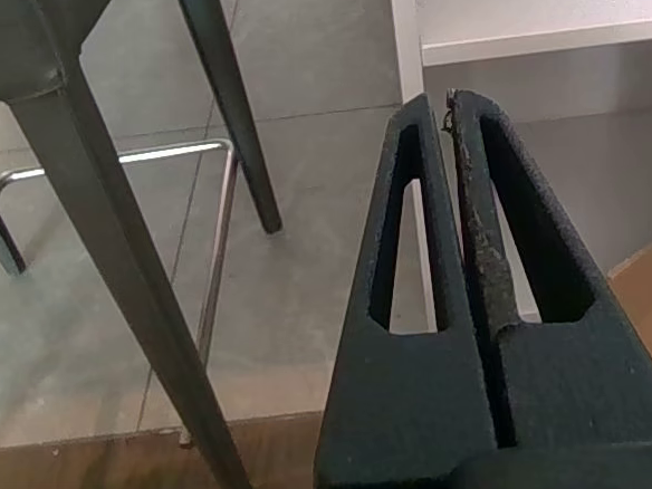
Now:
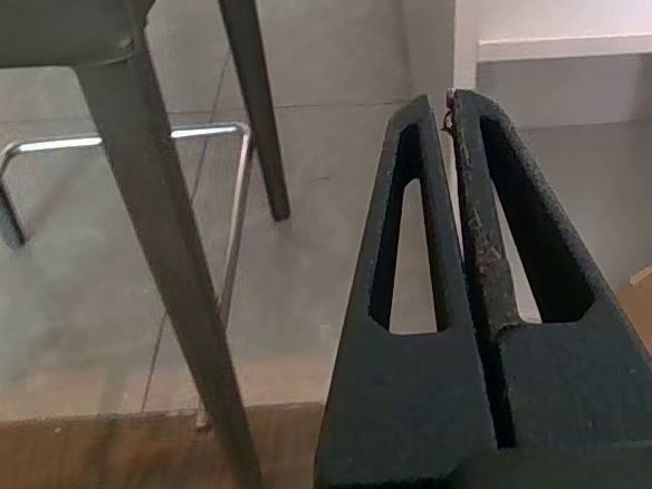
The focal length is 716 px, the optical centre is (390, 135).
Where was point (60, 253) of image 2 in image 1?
[58, 277]
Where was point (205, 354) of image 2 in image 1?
[177, 372]
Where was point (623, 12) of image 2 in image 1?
[570, 6]
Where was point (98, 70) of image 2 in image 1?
[30, 103]
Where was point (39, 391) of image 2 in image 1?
[39, 414]
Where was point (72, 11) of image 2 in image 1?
out of view
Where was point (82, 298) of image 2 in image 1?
[79, 321]
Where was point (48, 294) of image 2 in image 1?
[47, 318]
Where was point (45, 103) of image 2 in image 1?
hidden
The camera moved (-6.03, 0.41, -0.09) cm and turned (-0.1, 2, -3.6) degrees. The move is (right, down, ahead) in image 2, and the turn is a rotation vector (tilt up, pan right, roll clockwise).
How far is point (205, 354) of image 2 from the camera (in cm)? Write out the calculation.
Same point in image 1: (177, 372)
Lens distortion: small
With the camera's turn undone = (177, 372) rotated by (0.1, -2, 3.6) degrees = (135, 359)
Shift in x = 135 - 205 = -70 px
Pixels from centre = 135 - 390 = -255 px
Depth = (focal length * move right - pixels from centre * move ahead) / shift = (716 * (-6.03) - (-255) * (-0.09)) / (-70) = (-4317.48 - 22.95) / (-70) = -4340.43 / (-70) = 62.0 cm
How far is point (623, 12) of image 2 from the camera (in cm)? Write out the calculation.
Same point in image 1: (570, 6)
Lens distortion: small
With the camera's turn undone = (570, 6) rotated by (0.1, -2, 3.6) degrees = (551, 16)
Shift in x = 551 - 623 = -72 px
Pixels from centre = 551 - 390 = 161 px
Depth = (focal length * move right - pixels from centre * move ahead) / shift = (716 * (-6.03) - 161 * (-0.09)) / (-72) = (-4317.48 - (-14.49)) / (-72) = -4302.99 / (-72) = 59.8 cm
